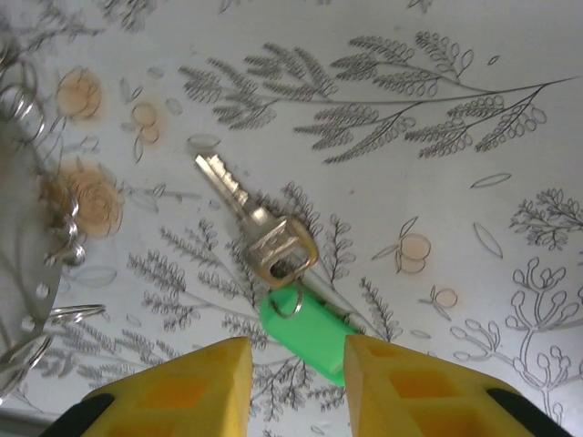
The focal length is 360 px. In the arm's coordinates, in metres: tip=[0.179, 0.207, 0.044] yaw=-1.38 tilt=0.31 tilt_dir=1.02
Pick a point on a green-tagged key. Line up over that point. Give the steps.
Green-tagged key: at (312, 334)
Where the gripper would land: (317, 301)
Gap right in the picture ~ -0.002 m
Gap up in the picture ~ -0.012 m
Picture right, in the arm's axes = (cos(yaw), sin(yaw)) = (cos(-1.38), sin(-1.38)) = (0.190, -0.982)
Picture up, in the arm's axes = (-sin(yaw), cos(yaw)) = (0.982, 0.190)
Move = gap right * picture right + gap up * picture up = -0.002 * (0.190, -0.982) + (-0.012) * (0.982, 0.190) = (-0.012, 0.000) m
New position = tip + move = (0.179, 0.207) + (-0.012, 0.000) = (0.167, 0.207) m
Length of the move = sqrt((-0.012)**2 + 0.000**2) = 0.012 m
Lined up already (within 0.02 m)? 0.012 < 0.02, so yes
